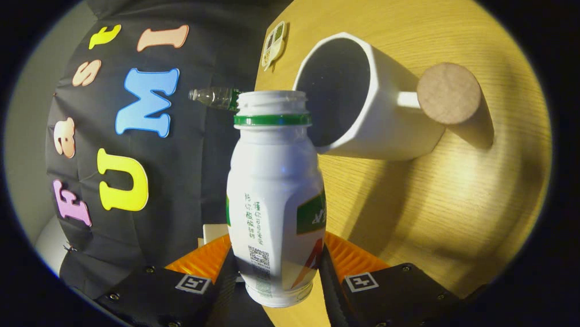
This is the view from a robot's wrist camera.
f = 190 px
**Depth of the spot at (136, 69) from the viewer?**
548mm

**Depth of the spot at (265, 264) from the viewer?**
93mm

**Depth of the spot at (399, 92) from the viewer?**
81mm

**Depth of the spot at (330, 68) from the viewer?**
131mm

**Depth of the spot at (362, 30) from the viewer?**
180mm

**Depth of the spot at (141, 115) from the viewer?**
601mm

